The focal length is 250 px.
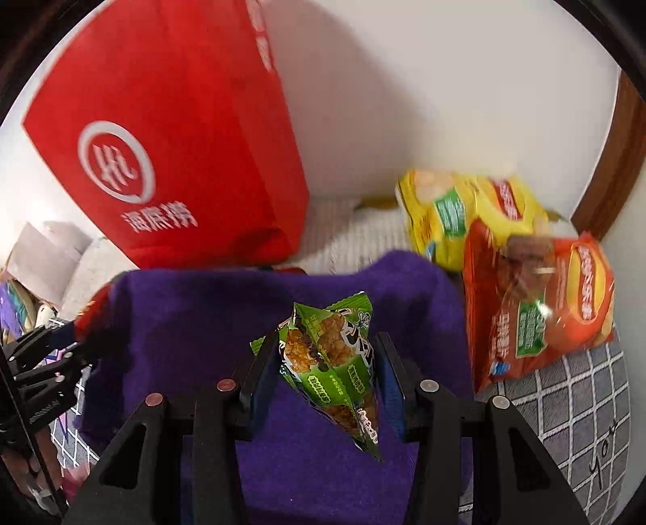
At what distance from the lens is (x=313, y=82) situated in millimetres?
183

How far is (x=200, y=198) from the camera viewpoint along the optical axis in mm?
156

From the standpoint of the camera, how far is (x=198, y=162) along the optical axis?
0.428 ft

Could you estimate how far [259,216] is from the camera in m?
0.177

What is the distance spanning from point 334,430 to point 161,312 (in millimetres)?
200

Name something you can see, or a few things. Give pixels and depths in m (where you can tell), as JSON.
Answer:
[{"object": "purple cloth", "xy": [182, 319], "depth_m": 0.207}, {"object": "yellow chip bag", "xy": [456, 214], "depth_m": 0.179}, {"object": "green snack packet", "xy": [331, 360], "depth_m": 0.099}, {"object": "orange chip bag", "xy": [537, 307], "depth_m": 0.126}, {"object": "blurred red packet", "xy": [95, 309]}]

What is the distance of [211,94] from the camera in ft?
0.309

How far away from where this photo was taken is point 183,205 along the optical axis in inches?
6.29

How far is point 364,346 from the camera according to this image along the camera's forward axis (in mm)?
107

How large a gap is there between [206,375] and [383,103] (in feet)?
0.976

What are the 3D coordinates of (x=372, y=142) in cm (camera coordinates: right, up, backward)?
(4.8, 14.1, -23.6)

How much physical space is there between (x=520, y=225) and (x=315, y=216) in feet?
0.712

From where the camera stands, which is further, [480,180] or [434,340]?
[480,180]

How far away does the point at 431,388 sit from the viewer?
7.4cm

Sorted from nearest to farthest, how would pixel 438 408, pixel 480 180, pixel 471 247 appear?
pixel 438 408 → pixel 471 247 → pixel 480 180

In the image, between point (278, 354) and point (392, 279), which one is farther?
point (392, 279)

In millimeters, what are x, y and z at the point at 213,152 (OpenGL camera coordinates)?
(-69, 74, -126)

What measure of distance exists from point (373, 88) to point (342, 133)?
0.198 ft
